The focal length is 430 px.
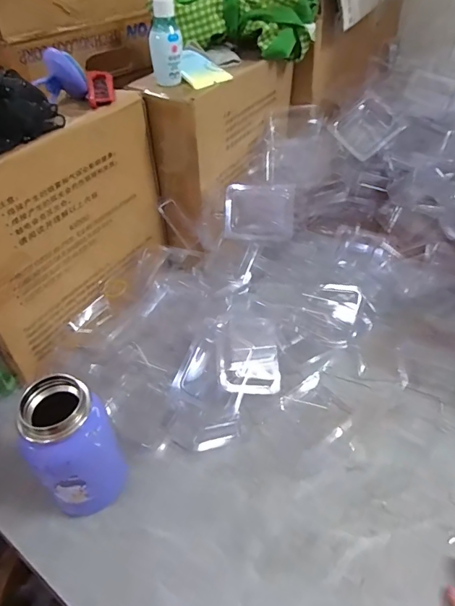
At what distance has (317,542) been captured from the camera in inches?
15.94

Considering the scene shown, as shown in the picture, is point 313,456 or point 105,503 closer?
point 105,503

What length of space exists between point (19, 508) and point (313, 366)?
352 mm

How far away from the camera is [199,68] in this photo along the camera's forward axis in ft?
1.774

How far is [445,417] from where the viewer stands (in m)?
0.506

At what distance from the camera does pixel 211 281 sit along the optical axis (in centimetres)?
59.7

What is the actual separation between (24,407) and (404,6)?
997 mm

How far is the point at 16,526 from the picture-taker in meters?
0.414

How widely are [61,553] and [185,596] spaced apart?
0.382 ft

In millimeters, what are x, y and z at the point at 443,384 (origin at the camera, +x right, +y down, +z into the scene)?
(257, 95, 535)

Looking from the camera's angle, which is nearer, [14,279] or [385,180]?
[14,279]

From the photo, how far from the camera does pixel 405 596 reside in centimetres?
37.6

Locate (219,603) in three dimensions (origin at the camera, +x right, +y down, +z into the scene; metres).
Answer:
(-0.008, 0.249, 0.376)

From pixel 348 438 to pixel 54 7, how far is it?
27.28 inches

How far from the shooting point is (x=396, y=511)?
42.7 centimetres

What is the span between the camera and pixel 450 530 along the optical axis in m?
0.412

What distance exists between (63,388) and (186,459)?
165 mm

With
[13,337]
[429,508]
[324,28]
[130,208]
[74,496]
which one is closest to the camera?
[74,496]

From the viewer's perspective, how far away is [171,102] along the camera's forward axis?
50.1 centimetres

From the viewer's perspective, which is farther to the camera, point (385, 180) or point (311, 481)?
point (385, 180)

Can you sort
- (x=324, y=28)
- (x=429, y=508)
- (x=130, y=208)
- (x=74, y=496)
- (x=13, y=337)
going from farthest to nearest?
(x=324, y=28), (x=130, y=208), (x=13, y=337), (x=429, y=508), (x=74, y=496)

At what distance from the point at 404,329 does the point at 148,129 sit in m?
0.424

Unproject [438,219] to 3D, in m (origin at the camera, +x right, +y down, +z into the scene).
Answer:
(0.306, -0.124, 0.631)
